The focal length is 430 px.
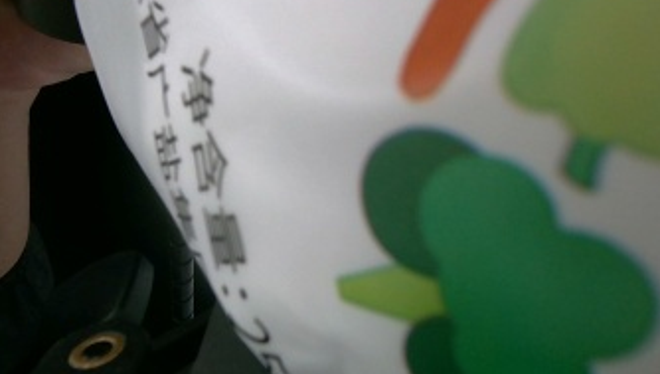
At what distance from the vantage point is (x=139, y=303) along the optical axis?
10.72 inches

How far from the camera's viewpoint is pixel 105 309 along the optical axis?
25.8cm

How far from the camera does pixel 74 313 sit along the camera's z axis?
262 millimetres

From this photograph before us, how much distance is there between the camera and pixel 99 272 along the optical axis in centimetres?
29.0

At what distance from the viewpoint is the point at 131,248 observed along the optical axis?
31.1cm

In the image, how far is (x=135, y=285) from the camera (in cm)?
27.6

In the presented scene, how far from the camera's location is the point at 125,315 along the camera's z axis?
0.850 ft

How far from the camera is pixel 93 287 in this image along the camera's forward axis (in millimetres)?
277
